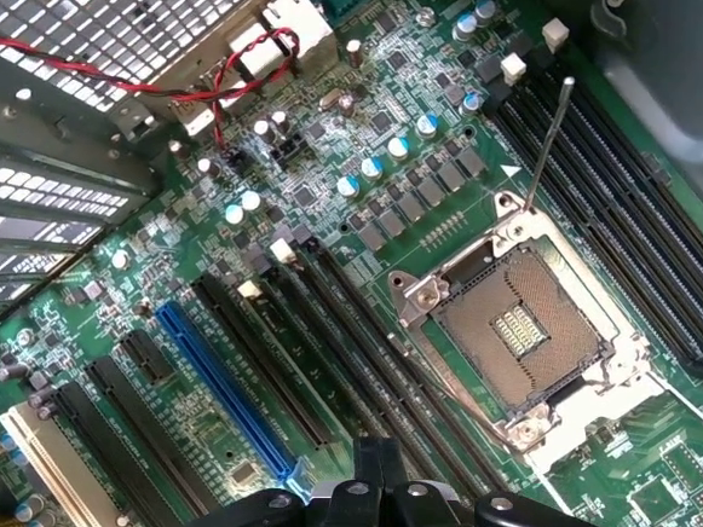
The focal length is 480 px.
depth reading for point (684, 9) = 6.1in.
point (179, 273) camera range = 8.3in.
camera depth of point (539, 208) = 8.0in.
